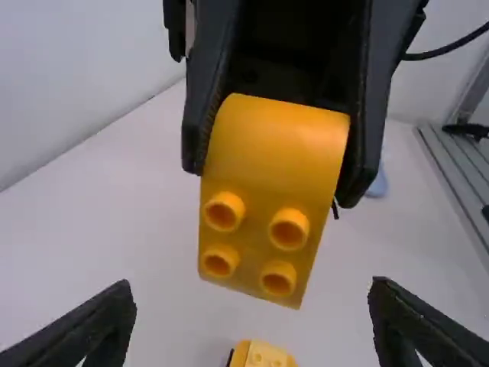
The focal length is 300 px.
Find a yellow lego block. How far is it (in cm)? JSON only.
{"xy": [276, 152], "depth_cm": 6.6}
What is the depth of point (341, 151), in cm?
6.5
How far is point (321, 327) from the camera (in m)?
0.31
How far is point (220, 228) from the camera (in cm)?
7.2
